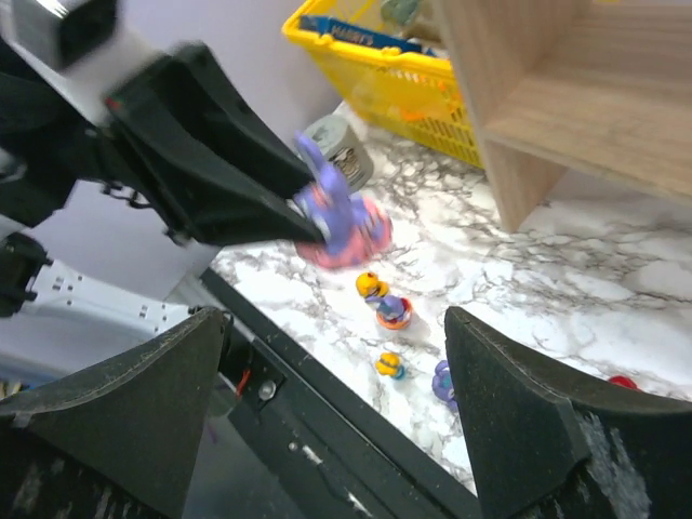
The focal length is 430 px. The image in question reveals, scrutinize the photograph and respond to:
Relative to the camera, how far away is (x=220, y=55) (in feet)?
2.57

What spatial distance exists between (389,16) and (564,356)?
0.66 meters

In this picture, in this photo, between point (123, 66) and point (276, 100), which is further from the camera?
point (276, 100)

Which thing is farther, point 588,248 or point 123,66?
point 588,248

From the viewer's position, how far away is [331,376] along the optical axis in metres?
0.64

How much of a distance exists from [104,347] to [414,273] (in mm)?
647

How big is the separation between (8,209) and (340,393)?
1.484ft

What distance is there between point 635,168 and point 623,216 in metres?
0.24

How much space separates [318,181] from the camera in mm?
258

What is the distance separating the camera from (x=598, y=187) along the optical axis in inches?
23.09

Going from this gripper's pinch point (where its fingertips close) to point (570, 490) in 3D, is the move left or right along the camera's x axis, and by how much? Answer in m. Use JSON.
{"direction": "right", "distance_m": 0.041}

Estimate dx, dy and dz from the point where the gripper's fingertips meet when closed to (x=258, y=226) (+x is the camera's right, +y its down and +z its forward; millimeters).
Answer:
(-48, -41, 106)

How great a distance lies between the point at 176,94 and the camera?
0.24 meters

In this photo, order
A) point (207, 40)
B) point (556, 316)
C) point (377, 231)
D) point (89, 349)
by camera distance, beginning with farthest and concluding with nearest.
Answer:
point (89, 349) → point (207, 40) → point (556, 316) → point (377, 231)

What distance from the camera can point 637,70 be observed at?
15.57 inches

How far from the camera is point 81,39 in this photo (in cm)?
19.8

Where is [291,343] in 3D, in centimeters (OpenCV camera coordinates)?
(-9.5, 13.5, 70.3)

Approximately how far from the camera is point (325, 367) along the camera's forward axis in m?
0.65

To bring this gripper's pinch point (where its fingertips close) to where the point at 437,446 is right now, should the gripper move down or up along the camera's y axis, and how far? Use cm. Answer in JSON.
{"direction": "down", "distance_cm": 20.7}

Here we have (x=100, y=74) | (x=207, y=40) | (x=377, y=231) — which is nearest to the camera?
(x=100, y=74)

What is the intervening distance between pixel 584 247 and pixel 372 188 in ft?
1.22

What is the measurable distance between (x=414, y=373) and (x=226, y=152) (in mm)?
419

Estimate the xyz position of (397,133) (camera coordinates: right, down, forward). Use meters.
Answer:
(0.093, -0.247, 0.818)

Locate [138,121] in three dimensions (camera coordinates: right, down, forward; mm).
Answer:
(-104, -69, 209)

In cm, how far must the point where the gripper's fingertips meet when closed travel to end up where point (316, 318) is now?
56.1

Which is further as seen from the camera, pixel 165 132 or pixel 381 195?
pixel 381 195

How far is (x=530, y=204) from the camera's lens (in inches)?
23.72
